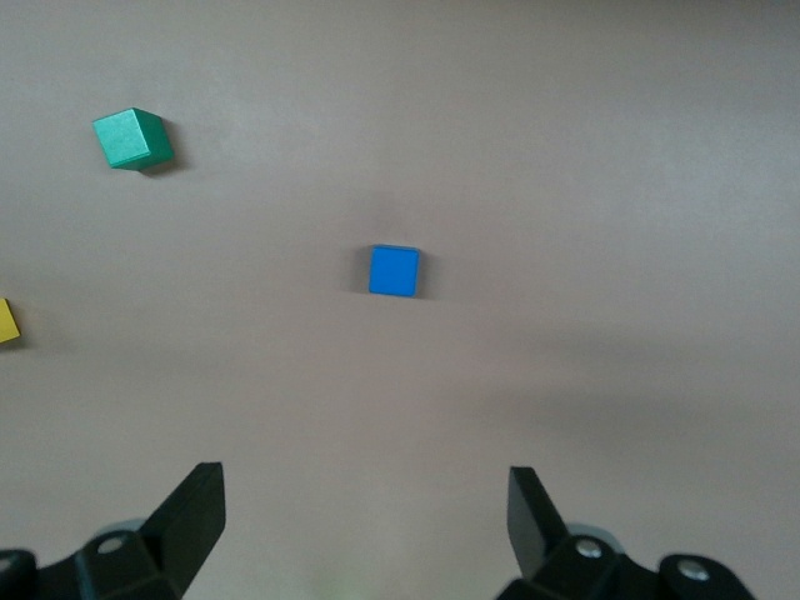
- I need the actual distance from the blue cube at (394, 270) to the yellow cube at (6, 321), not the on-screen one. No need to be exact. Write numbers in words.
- Forty-eight centimetres
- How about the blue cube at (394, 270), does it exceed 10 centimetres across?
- No
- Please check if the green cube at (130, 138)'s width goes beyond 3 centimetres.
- Yes
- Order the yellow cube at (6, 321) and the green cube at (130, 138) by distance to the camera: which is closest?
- The green cube
